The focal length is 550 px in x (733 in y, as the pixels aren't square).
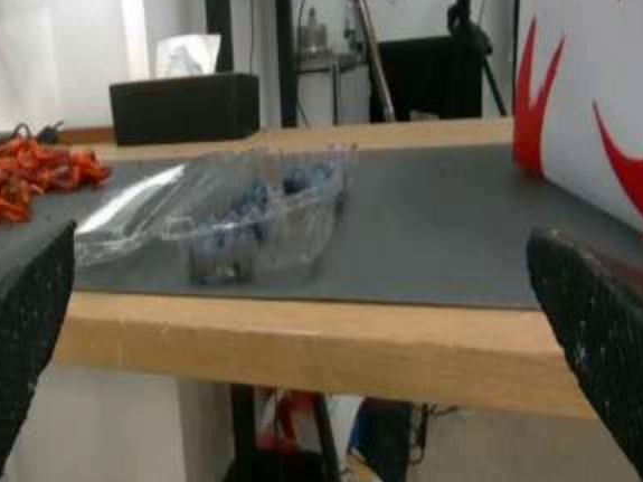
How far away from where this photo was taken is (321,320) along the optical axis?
258mm

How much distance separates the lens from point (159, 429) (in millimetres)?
1115

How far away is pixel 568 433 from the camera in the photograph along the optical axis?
159.0 centimetres

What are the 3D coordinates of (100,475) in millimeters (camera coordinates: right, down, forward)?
(-500, 399, 1183)

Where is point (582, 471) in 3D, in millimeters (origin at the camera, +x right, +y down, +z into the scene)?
(646, 433, 1467)

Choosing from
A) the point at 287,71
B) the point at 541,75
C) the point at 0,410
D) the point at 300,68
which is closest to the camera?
the point at 0,410

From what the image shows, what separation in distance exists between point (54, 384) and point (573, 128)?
3.675 ft

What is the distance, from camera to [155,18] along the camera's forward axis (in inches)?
38.24

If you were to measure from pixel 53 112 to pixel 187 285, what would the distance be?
0.855 metres

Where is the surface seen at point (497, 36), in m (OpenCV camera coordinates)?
(0.746, -0.662, 2.424)

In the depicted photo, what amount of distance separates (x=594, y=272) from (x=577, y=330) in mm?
10

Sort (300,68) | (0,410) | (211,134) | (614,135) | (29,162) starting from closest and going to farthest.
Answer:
1. (0,410)
2. (614,135)
3. (29,162)
4. (211,134)
5. (300,68)

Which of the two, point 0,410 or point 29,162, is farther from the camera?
point 29,162

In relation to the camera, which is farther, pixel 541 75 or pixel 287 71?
pixel 287 71

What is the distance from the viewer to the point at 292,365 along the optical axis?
25.3cm

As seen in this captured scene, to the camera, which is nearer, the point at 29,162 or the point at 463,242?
the point at 463,242

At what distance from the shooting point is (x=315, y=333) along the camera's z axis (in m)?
0.248

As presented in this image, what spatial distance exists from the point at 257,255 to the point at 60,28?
32.12 inches

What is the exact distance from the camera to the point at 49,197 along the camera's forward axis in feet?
1.760

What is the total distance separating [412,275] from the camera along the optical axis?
11.78 inches

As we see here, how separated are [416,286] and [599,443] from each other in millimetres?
1492

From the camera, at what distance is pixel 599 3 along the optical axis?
0.331 meters

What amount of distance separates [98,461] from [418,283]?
3.609 ft
